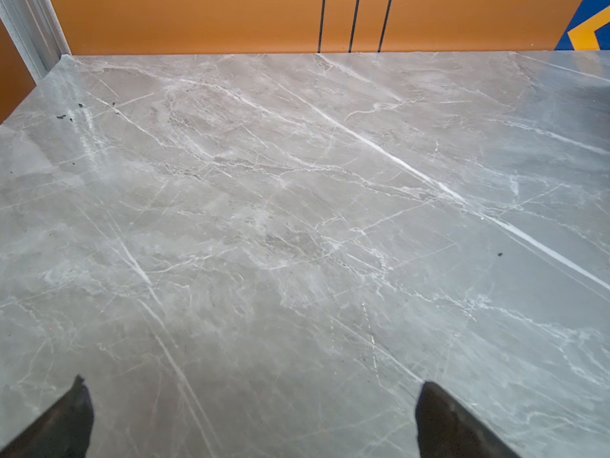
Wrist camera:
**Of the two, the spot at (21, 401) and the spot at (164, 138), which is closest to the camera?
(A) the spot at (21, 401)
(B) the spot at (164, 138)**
A

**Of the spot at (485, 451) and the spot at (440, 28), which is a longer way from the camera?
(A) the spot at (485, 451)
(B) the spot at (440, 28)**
B

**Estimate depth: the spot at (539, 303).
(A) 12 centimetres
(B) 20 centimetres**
B

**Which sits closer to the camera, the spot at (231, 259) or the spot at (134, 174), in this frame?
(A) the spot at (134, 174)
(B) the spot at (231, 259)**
B

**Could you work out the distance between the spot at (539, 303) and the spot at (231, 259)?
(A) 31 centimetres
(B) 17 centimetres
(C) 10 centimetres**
B

